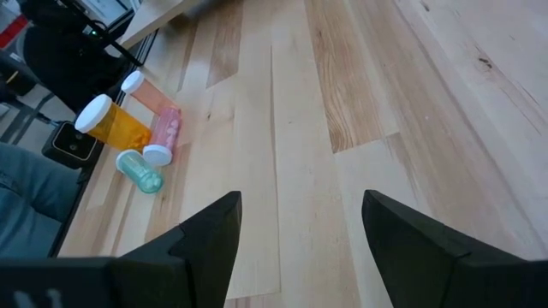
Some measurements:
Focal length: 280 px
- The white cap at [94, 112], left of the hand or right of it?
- left
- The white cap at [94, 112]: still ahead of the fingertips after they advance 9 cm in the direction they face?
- yes
